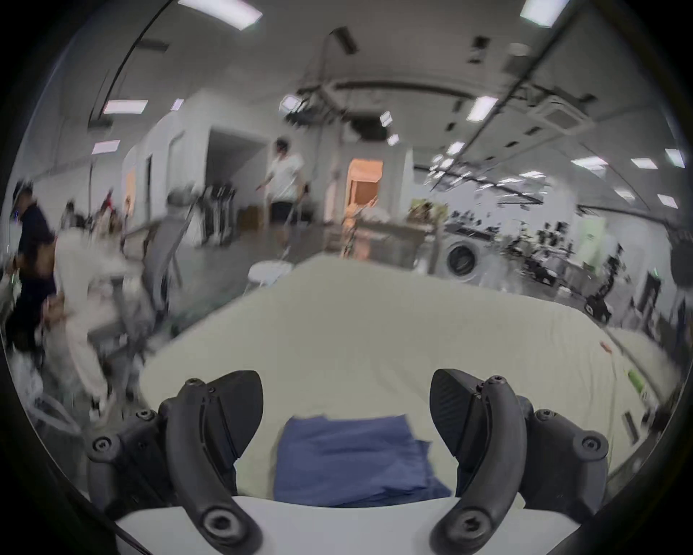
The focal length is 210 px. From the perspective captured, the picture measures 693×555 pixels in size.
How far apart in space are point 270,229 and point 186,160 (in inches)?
100.13

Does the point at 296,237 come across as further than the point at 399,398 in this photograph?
Yes

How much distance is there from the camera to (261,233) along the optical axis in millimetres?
4232

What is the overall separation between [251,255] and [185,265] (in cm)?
101.1

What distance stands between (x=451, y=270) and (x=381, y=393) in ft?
7.30

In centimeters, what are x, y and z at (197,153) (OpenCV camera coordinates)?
(-294.2, -243.8, 281.1)

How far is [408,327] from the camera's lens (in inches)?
25.36

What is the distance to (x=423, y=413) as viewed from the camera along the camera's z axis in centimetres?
34.9

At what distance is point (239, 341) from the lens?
46.0cm

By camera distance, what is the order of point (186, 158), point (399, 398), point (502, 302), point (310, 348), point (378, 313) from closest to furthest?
point (399, 398), point (310, 348), point (378, 313), point (502, 302), point (186, 158)

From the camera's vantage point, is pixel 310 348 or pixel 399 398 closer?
pixel 399 398

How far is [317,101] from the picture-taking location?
460.0 centimetres

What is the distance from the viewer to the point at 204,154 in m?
2.95

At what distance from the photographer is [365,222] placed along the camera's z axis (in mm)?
2247

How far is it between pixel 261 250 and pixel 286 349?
9.934ft

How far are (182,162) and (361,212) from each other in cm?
360.0

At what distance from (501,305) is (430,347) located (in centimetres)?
69.2

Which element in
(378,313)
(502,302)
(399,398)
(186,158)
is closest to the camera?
(399,398)

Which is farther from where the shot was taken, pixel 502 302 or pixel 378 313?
pixel 502 302

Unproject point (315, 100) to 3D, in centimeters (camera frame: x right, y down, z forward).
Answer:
(-94.5, -531.6, 458.0)

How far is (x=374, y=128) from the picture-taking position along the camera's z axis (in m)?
5.18

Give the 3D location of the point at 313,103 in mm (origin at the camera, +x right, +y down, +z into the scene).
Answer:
(-1003, -5191, 4592)

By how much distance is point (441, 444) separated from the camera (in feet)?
0.91
